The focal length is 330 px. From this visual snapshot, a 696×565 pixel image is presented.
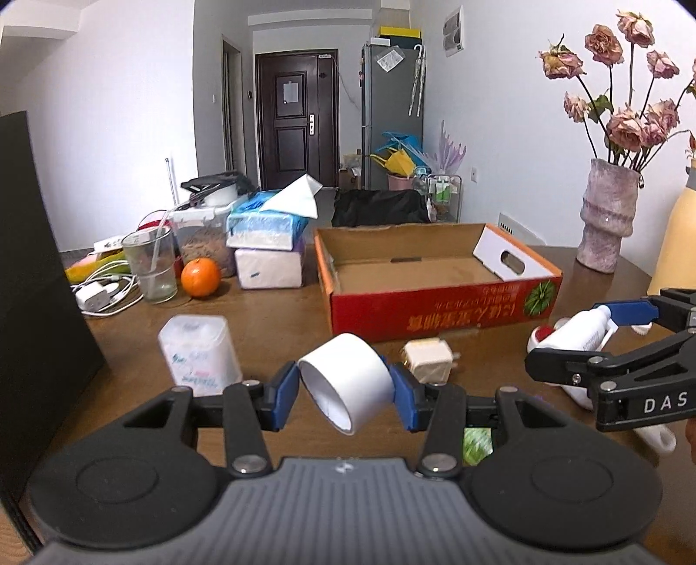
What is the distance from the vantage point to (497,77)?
1313 mm

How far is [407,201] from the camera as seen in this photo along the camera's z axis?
158.5 centimetres

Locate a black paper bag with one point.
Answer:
(39, 277)

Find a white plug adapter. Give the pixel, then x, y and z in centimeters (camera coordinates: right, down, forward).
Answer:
[429, 360], at (7.7, 6.6, 29.1)

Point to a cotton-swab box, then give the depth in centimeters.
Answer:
[200, 352], 25.2 centimeters

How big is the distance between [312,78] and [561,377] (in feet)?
15.921

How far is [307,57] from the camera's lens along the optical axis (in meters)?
3.705

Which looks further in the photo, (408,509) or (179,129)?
(179,129)

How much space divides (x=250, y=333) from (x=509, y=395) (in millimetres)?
351

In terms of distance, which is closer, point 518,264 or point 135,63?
point 518,264

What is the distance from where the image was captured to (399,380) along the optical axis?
0.410ft

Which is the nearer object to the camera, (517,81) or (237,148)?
(517,81)

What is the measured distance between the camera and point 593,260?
0.558 meters

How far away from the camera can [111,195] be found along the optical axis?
2.349 meters

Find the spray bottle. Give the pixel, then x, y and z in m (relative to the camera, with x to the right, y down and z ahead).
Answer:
(573,329), at (0.133, 0.023, 0.155)

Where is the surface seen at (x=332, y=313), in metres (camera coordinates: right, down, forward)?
(-0.014, 0.025, 0.344)

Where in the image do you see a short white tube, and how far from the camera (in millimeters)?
(348,382), 126 millimeters

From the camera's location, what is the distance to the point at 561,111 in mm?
908

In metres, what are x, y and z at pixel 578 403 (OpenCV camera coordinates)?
(0.249, 0.122, 0.266)

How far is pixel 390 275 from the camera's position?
20.74 inches

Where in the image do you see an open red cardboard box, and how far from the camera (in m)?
(439, 304), 0.358 m

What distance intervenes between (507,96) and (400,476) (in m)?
1.766

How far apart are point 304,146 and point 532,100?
3792mm
